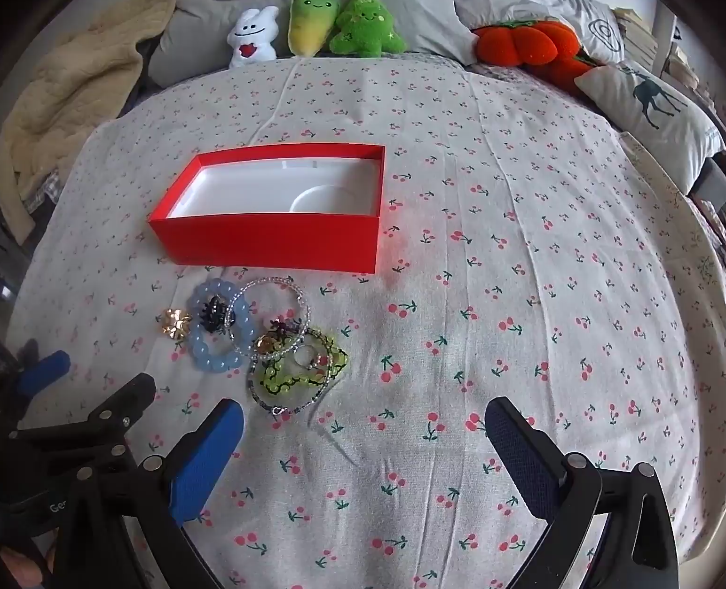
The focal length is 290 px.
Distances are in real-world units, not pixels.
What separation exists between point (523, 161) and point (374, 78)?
0.828 feet

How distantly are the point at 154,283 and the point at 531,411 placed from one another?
31.1 centimetres

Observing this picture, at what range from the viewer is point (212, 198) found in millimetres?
213

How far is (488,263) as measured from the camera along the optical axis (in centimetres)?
21.6

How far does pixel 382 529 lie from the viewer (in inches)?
4.64

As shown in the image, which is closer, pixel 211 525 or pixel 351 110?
pixel 211 525

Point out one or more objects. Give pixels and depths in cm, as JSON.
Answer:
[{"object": "cherry-print sheet", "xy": [505, 269], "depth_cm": 21.3}]

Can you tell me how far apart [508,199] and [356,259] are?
0.18 meters

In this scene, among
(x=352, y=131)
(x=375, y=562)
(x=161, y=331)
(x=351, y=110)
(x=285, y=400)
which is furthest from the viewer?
(x=351, y=110)

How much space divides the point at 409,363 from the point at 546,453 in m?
0.12

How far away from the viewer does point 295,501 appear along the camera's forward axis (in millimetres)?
126

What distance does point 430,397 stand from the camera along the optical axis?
0.16m

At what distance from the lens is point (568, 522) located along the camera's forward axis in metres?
0.04

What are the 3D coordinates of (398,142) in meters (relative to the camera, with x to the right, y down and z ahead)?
(0.038, -0.170, 0.290)

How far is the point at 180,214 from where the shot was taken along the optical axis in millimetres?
202

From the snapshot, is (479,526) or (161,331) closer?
(479,526)

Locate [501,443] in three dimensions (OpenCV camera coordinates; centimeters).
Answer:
(5.1, 5.3, 8.6)

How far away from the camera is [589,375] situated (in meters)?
0.17
